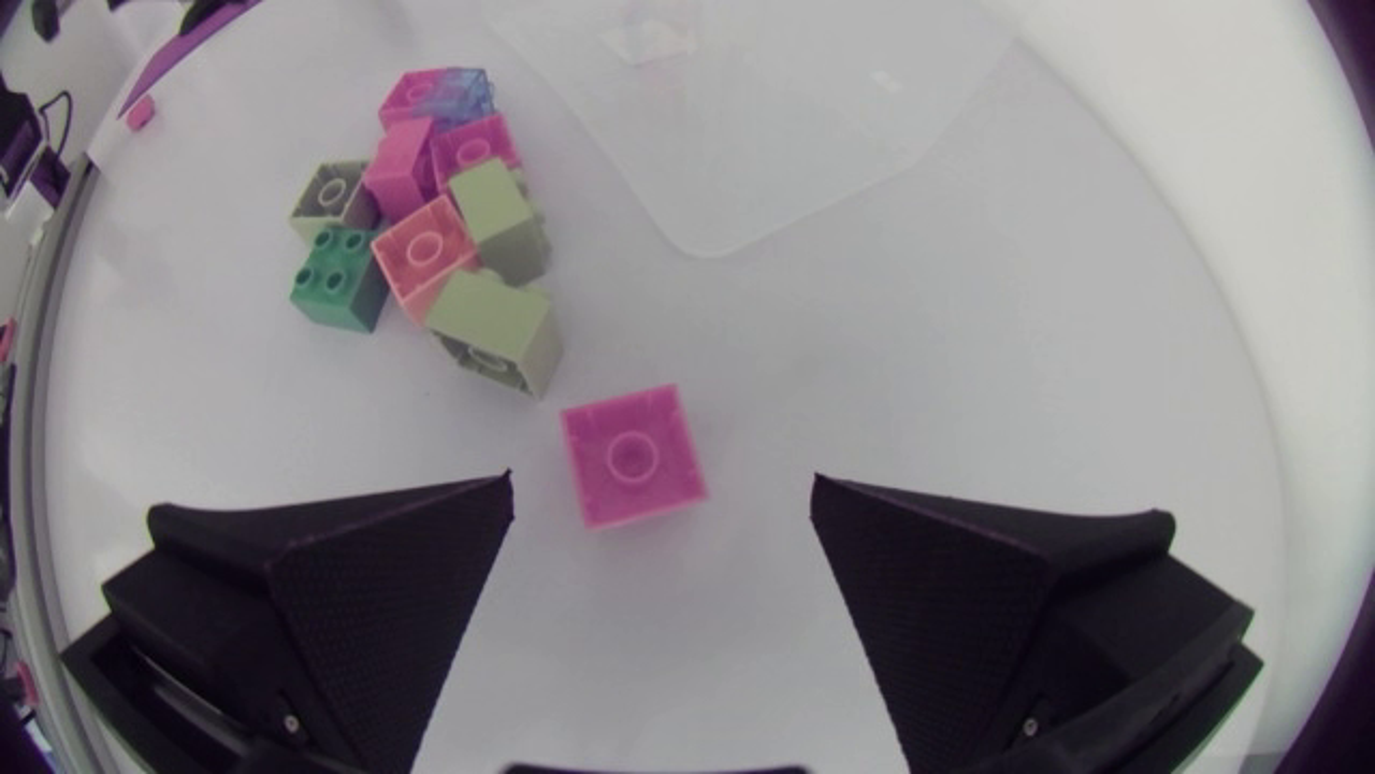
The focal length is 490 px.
From this photo, how wide is the pink brick near (632,454)?
A. 3 cm
B. 6 cm
-> A
how far away is the green brick near (340,282) from the pink brick near (632,454)
A. 20 cm
B. 36 cm
C. 12 cm
D. 7 cm
-> C
